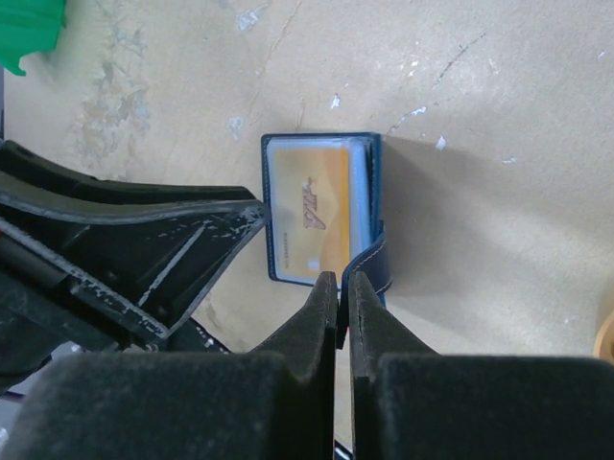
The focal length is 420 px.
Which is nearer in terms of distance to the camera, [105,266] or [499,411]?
[499,411]

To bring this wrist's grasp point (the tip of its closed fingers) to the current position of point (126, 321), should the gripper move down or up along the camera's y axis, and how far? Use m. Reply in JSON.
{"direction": "down", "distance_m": 0.024}

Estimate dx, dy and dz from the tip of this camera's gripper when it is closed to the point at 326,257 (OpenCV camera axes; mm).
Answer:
(0, 0, 121)

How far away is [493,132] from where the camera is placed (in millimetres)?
204

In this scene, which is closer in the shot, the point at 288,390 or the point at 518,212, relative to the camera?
the point at 288,390

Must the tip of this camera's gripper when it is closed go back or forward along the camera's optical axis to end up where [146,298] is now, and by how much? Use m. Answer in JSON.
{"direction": "forward", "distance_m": 0.056}

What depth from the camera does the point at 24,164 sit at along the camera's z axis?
0.658 feet

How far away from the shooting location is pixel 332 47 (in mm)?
248

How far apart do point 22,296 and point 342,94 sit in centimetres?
18.7

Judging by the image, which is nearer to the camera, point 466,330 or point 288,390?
point 288,390

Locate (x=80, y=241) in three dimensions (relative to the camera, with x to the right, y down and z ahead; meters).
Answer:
(-0.095, 0.005, 0.185)

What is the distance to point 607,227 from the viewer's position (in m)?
0.182

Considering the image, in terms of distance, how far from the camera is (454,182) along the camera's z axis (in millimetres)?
221

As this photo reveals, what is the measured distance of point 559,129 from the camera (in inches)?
7.32

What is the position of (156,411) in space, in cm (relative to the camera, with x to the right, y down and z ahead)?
(-1.1, 1.4, 3.3)

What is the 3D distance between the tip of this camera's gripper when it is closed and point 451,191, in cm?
10.6

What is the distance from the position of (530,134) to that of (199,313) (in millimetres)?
298

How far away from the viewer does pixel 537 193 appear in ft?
0.647

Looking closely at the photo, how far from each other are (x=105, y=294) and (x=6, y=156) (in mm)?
77

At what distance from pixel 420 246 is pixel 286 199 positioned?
3.68 inches

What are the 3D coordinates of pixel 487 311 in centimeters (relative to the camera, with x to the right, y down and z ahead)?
(10.1, 4.6, 22.3)

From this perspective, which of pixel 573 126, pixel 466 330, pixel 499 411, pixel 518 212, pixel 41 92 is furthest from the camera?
pixel 41 92

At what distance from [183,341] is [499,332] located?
28.0 centimetres

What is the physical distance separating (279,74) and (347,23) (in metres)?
0.057

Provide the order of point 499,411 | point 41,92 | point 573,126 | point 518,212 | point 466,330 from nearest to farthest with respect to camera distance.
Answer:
point 499,411 → point 573,126 → point 518,212 → point 466,330 → point 41,92

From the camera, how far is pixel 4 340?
0.605ft

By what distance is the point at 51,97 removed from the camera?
0.442 metres
